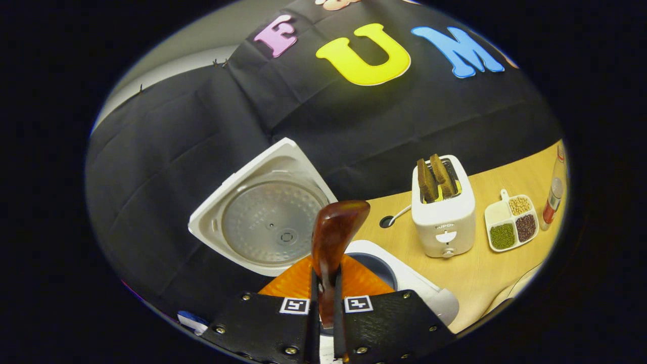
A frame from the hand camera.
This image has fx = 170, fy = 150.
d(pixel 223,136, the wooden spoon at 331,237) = 83.8 centimeters
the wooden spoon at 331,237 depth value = 8.4 centimeters
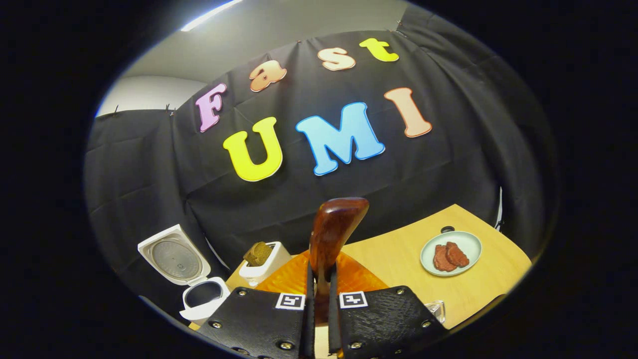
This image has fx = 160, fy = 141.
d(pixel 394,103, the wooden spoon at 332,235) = 83.7 centimeters
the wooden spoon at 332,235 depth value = 8.3 centimeters
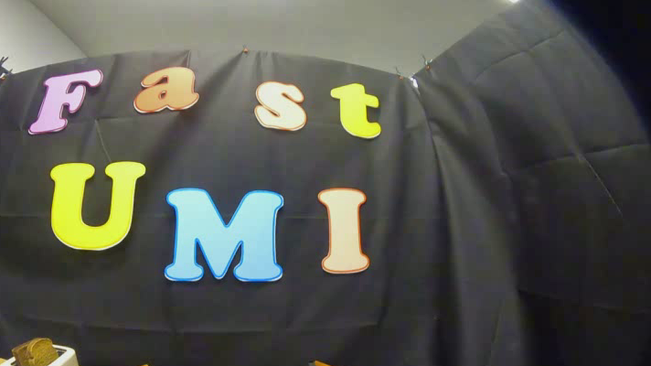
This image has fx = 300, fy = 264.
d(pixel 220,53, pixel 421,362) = 152.9 centimeters
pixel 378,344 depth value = 87.6 centimeters
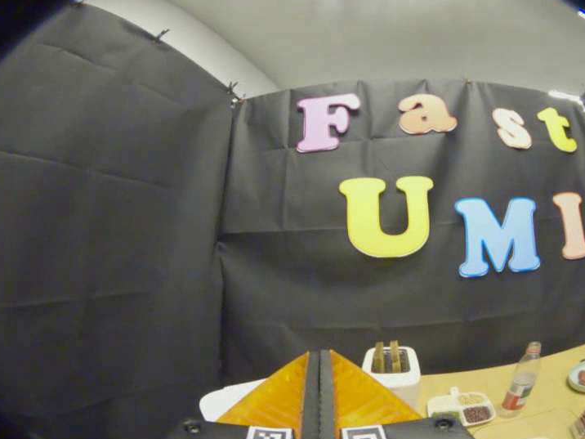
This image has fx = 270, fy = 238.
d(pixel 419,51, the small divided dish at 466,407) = 295.9 centimeters
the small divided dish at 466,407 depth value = 35.4 centimeters
